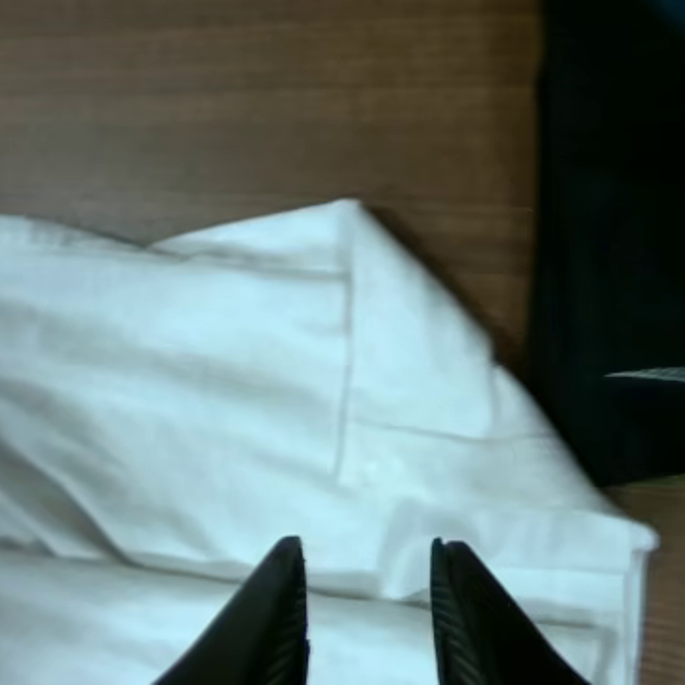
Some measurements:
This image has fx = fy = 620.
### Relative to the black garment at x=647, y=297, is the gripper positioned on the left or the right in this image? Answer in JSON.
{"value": "left"}

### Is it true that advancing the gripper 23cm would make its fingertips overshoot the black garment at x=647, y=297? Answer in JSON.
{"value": true}

